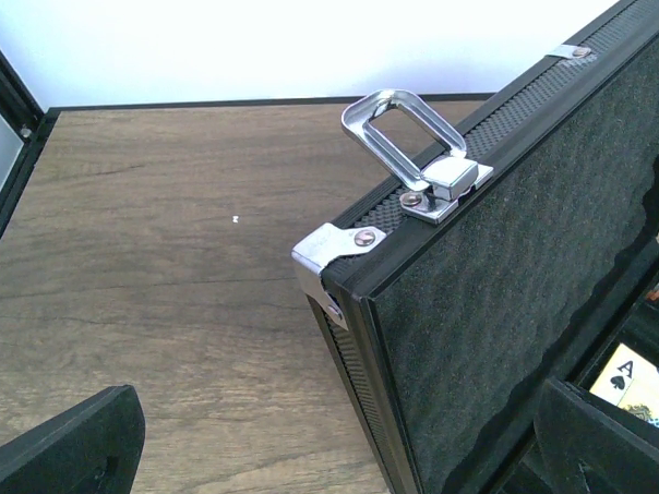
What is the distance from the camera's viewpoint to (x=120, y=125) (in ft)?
1.567

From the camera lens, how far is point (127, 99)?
1.710 feet

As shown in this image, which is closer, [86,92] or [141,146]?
[141,146]

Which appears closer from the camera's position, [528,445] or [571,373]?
[528,445]

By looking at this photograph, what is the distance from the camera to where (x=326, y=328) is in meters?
0.139

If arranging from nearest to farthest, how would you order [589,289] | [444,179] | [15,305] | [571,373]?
[444,179]
[571,373]
[589,289]
[15,305]

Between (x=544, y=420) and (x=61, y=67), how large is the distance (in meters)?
0.577

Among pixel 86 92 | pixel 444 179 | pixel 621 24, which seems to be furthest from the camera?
pixel 86 92

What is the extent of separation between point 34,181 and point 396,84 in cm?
41.0

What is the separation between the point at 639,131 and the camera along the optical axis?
25.0 cm

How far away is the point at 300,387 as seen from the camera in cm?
31.3

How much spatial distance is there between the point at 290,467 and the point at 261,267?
0.526 feet

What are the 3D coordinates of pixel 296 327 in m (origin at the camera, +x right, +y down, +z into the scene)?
(-0.026, 0.064, 0.340)

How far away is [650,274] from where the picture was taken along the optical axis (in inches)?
12.61

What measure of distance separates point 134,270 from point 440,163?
326mm

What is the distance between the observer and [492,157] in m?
0.129

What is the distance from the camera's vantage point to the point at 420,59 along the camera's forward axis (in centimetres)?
49.3

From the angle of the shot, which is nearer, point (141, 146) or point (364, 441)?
point (364, 441)

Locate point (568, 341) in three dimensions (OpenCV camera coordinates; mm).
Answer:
(166, 66, 289)

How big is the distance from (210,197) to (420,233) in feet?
1.105

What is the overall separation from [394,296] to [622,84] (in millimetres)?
174

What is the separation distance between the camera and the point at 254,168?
438mm

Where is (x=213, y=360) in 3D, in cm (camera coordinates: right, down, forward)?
(-8.9, 8.7, 32.6)
